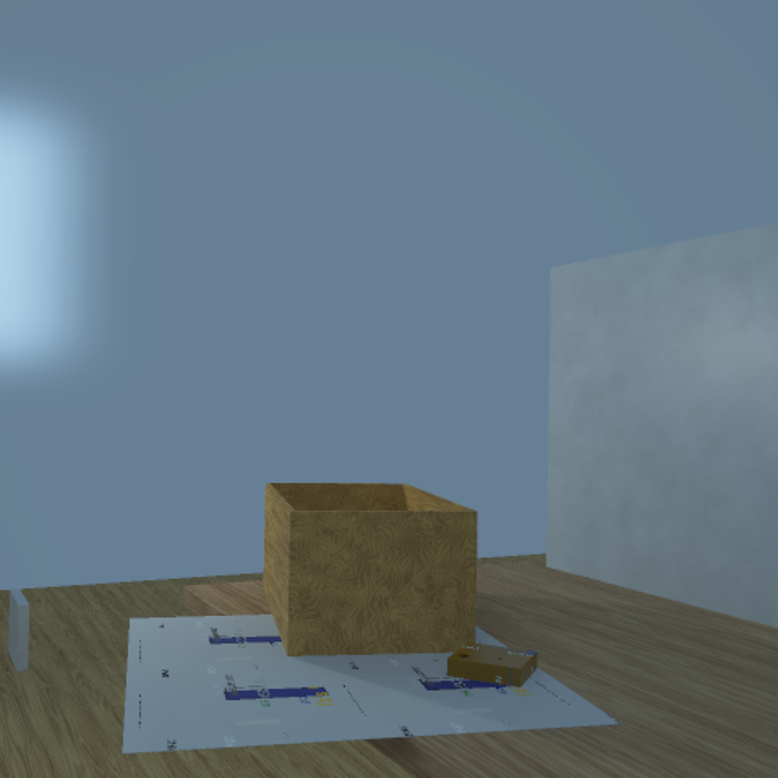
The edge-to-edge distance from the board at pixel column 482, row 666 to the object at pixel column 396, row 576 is 25 mm.
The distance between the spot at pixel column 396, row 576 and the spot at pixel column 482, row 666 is 141 mm.
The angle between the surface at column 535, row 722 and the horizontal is 0 degrees.
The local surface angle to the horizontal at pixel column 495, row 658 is 2 degrees.
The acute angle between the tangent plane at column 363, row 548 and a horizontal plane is 90 degrees.
